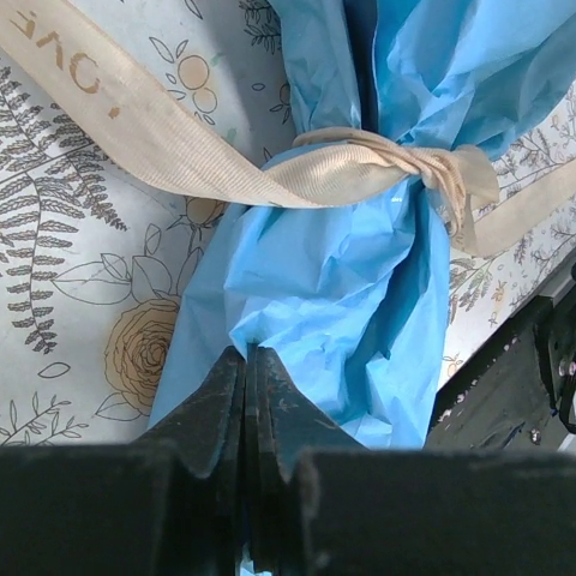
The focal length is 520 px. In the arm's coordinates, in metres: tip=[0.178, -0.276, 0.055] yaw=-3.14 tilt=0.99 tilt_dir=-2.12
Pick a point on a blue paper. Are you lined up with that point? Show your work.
Blue paper: at (443, 72)
Going straight down, the gripper lands at: (176, 338)
Gap right in the picture ≈ 0.048 m
Gap up in the picture ≈ 0.083 m
Picture right, in the arm's axes = (cos(yaw), sin(yaw)) = (cos(-3.14), sin(-3.14)) = (-1.000, -0.002)
Picture up, in the arm's axes = (-sin(yaw), cos(yaw)) = (0.002, -1.000)
Move = gap right × picture right + gap up × picture up = 0.048 × (-1.000, -0.002) + 0.083 × (0.002, -1.000) = (-0.048, -0.083) m
New position = tip + move = (0.178, -0.276) + (-0.048, -0.083) = (0.130, -0.359) m
Length of the move = √((-0.048)² + (-0.083)²) = 0.096 m
Lined up (within 0.02 m)? 0.096 ≥ 0.02, so no
